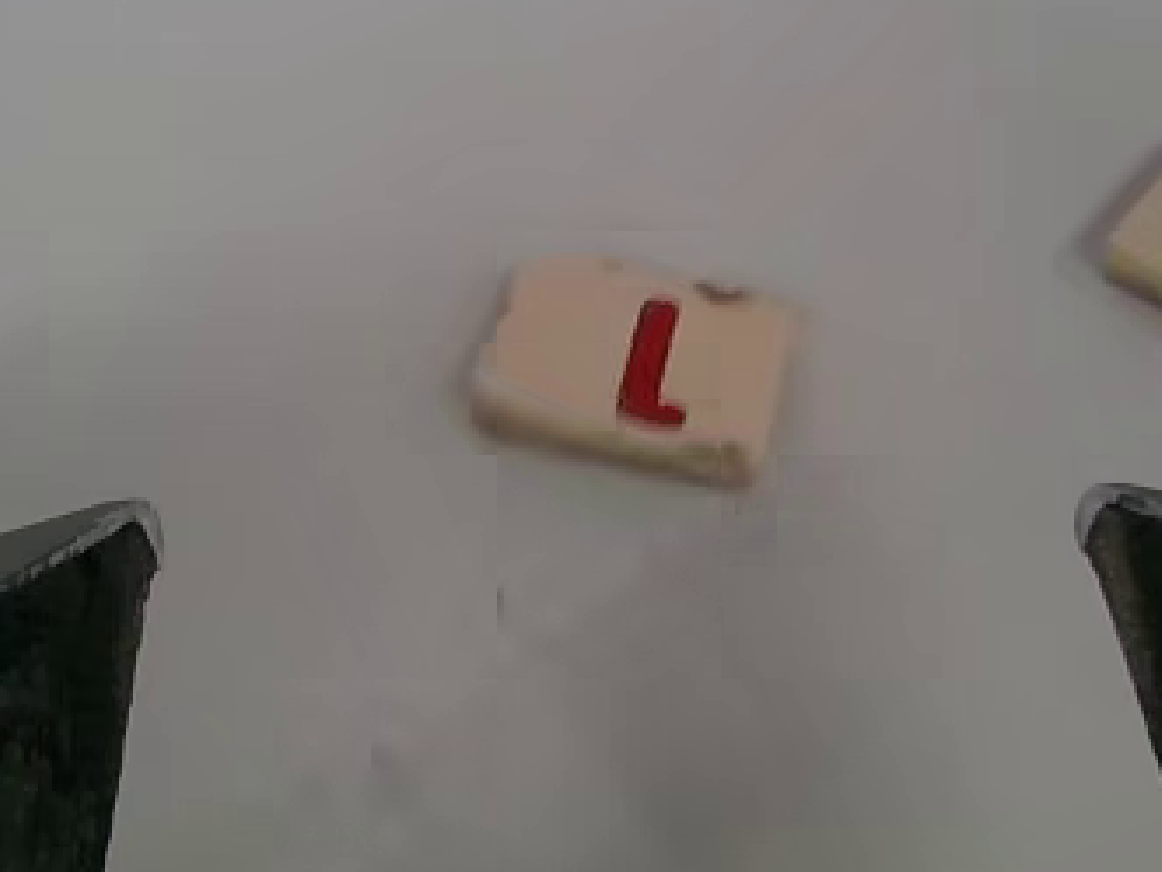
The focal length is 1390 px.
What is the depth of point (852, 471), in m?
0.158
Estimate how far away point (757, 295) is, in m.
0.174
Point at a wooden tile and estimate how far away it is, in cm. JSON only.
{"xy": [617, 362], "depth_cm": 16.7}
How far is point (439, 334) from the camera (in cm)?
17.1
